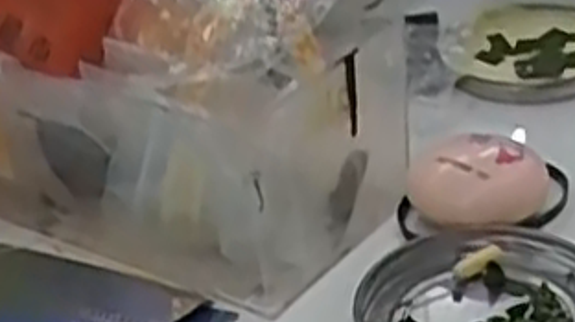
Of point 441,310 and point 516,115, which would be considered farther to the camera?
point 516,115

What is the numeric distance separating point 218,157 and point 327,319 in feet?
0.21

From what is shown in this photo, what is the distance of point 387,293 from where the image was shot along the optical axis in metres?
0.39

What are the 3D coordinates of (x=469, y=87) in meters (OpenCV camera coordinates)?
(0.076, -0.031, 0.494)

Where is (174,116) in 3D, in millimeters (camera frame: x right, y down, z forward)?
(-34, -13, 361)

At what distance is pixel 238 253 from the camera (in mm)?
380

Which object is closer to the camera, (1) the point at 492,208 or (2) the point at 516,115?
(1) the point at 492,208

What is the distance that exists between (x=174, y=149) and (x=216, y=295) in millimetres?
55

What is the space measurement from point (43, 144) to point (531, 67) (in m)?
0.22

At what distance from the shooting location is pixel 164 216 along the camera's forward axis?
0.39 metres

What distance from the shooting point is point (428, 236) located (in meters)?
0.40

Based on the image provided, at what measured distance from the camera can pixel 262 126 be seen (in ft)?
1.20

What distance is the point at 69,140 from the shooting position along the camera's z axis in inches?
16.00

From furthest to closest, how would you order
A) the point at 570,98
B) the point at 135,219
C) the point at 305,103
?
the point at 570,98, the point at 135,219, the point at 305,103

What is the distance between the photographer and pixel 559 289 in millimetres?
374

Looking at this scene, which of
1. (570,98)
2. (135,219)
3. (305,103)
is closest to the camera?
(305,103)

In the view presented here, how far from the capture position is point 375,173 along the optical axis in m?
0.43

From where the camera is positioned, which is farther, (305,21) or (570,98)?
(570,98)

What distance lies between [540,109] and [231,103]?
0.450ft

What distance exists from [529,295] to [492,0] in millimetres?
241

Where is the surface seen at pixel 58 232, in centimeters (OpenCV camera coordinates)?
(-8.4, 2.6, 43.9)

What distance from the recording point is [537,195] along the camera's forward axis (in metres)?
0.40

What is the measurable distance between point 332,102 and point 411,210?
57mm
